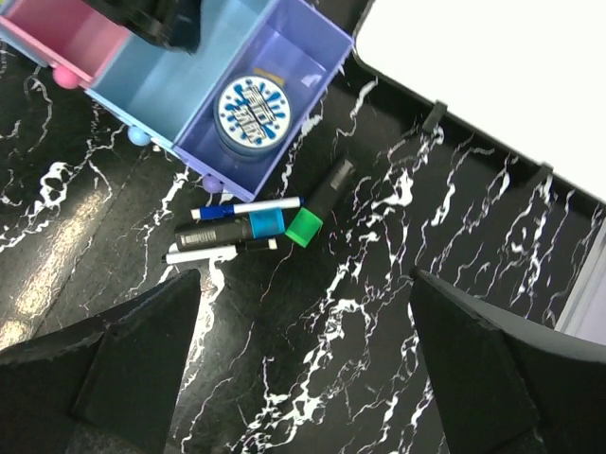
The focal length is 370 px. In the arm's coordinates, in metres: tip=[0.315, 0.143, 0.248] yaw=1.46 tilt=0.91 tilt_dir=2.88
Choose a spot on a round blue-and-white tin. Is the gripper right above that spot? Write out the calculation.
Round blue-and-white tin: at (253, 115)
Spot straight below the gripper: (261, 255)
Error right in the picture ≈ -0.011 m
Error up in the picture ≈ 0.118 m
Picture right, in the arm's axes = (cos(yaw), sin(yaw)) = (cos(1.46), sin(1.46)) = (0.111, 0.994)
Picture up, in the arm's axes = (-sin(yaw), cos(yaw)) = (-0.994, 0.111)
Move = error right × picture right + error up × picture up = -0.011 × (0.111, 0.994) + 0.118 × (-0.994, 0.111) = (-0.119, 0.002) m
Target = tip + move = (0.315, 0.143) + (-0.119, 0.002) = (0.196, 0.145) m
Distance to move = √((-0.119)² + 0.002²) = 0.119 m
Lined up (within 0.02 m)? 0.119 ≥ 0.02, so no
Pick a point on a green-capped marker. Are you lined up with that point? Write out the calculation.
Green-capped marker: at (310, 218)
Spot straight below the gripper: (261, 255)
Error right in the picture ≈ 0.048 m
Error up in the picture ≈ 0.039 m
Picture right, in the arm's axes = (cos(yaw), sin(yaw)) = (cos(1.46), sin(1.46)) = (0.111, 0.994)
Picture up, in the arm's axes = (-sin(yaw), cos(yaw)) = (-0.994, 0.111)
Move = error right × picture right + error up × picture up = 0.048 × (0.111, 0.994) + 0.039 × (-0.994, 0.111) = (-0.033, 0.052) m
Target = tip + move = (0.315, 0.143) + (-0.033, 0.052) = (0.282, 0.195) m
Distance to move = √((-0.033)² + 0.052²) = 0.062 m
Lined up (within 0.02 m)? 0.062 ≥ 0.02, so no
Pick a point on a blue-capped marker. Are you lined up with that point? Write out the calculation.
Blue-capped marker: at (218, 212)
Spot straight below the gripper: (261, 255)
Error right in the picture ≈ -0.043 m
Error up in the picture ≈ 0.044 m
Picture right, in the arm's axes = (cos(yaw), sin(yaw)) = (cos(1.46), sin(1.46)) = (0.111, 0.994)
Picture up, in the arm's axes = (-sin(yaw), cos(yaw)) = (-0.994, 0.111)
Move = error right × picture right + error up × picture up = -0.043 × (0.111, 0.994) + 0.044 × (-0.994, 0.111) = (-0.049, -0.038) m
Target = tip + move = (0.315, 0.143) + (-0.049, -0.038) = (0.266, 0.105) m
Distance to move = √((-0.049)² + (-0.038)²) = 0.062 m
Lined up (within 0.02 m)? 0.062 ≥ 0.02, so no
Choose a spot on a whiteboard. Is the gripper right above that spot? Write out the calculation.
Whiteboard: at (516, 66)
Spot straight below the gripper: (261, 255)
Error right in the picture ≈ 0.242 m
Error up in the picture ≈ 0.183 m
Picture right, in the arm's axes = (cos(yaw), sin(yaw)) = (cos(1.46), sin(1.46)) = (0.111, 0.994)
Picture up, in the arm's axes = (-sin(yaw), cos(yaw)) = (-0.994, 0.111)
Move = error right × picture right + error up × picture up = 0.242 × (0.111, 0.994) + 0.183 × (-0.994, 0.111) = (-0.155, 0.261) m
Target = tip + move = (0.315, 0.143) + (-0.155, 0.261) = (0.160, 0.404) m
Distance to move = √((-0.155)² + 0.261²) = 0.304 m
Lined up (within 0.02 m)? 0.304 ≥ 0.02, so no
